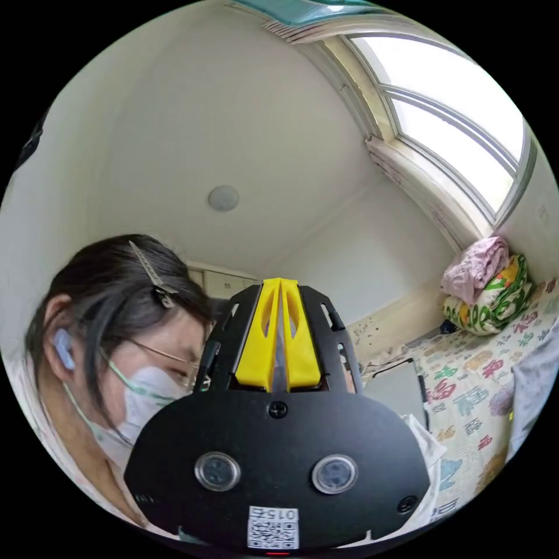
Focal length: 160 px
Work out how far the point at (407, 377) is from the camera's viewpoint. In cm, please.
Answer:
105.0
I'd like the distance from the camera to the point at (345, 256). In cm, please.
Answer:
299.8
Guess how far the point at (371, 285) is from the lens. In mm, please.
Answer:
2594
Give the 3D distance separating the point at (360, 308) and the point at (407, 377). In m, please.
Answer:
1.701
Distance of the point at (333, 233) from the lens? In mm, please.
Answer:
3206
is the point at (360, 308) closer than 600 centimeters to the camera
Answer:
yes
